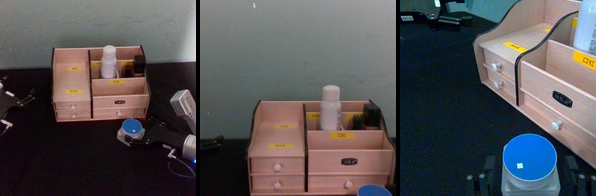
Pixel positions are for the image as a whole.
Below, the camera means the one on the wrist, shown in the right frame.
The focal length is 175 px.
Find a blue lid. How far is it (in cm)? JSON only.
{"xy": [529, 157], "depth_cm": 17.2}
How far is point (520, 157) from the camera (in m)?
0.173
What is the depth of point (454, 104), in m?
0.318
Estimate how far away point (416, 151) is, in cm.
24.4
